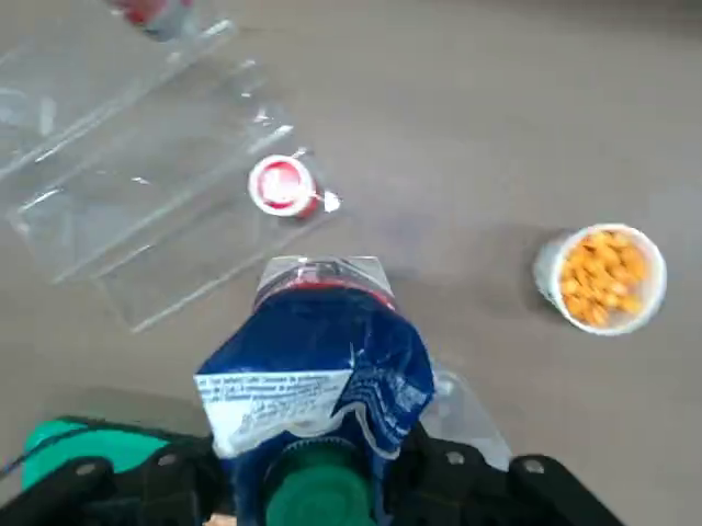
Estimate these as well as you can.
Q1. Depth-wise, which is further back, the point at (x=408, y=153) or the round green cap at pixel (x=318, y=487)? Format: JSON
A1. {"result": "point at (x=408, y=153)"}

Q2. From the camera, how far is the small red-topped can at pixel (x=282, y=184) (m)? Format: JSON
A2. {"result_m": 0.389}

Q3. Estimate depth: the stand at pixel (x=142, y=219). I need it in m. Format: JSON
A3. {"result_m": 0.504}

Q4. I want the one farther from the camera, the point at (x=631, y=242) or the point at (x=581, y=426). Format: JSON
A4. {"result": "point at (x=581, y=426)"}

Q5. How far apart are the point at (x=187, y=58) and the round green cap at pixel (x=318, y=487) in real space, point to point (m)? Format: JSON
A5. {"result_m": 0.519}

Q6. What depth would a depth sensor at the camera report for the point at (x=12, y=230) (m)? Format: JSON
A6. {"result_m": 0.506}

